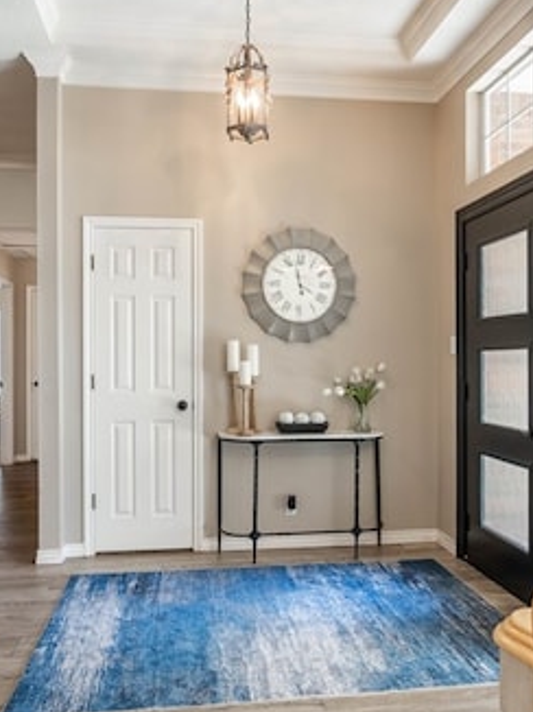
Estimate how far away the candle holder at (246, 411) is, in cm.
390.0
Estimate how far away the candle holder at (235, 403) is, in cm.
396.2
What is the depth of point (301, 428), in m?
3.855
